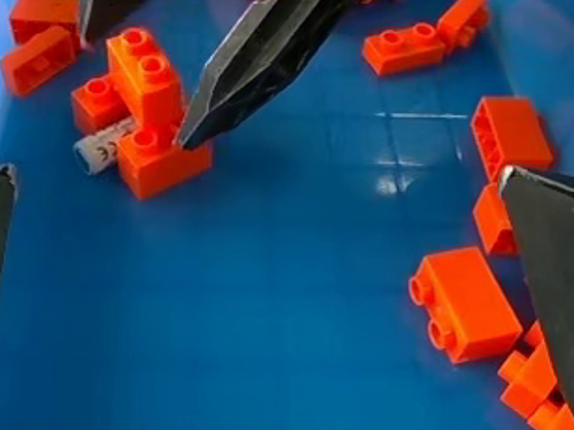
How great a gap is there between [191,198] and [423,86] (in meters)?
0.107

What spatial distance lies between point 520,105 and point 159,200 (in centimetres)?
13.4

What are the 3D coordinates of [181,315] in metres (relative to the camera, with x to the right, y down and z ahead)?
(-0.032, 0.031, 0.226)

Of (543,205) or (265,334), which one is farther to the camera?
(265,334)

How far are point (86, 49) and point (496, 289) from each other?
0.178 meters

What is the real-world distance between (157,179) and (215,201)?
0.021 m

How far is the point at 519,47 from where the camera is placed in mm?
293

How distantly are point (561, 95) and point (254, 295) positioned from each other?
0.128 metres

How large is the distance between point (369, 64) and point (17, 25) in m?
0.141

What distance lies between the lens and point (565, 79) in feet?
0.857

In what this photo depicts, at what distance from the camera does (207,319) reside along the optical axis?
0.226 meters

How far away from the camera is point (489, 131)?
27.1 cm

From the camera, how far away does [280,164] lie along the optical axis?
26.3cm

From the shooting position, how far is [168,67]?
229mm

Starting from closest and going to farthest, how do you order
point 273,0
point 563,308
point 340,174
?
point 563,308 < point 273,0 < point 340,174

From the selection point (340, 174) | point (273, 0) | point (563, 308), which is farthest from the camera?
point (340, 174)

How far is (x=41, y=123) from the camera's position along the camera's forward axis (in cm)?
26.4

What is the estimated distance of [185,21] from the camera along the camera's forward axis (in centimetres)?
30.2

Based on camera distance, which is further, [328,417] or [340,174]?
[340,174]

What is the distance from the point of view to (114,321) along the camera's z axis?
222 millimetres

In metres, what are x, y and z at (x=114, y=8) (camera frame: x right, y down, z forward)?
(-0.064, -0.077, 0.263)

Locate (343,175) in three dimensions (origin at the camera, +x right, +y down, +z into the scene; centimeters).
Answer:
(1.9, -1.4, 26.2)

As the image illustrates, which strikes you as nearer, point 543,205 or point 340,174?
point 543,205
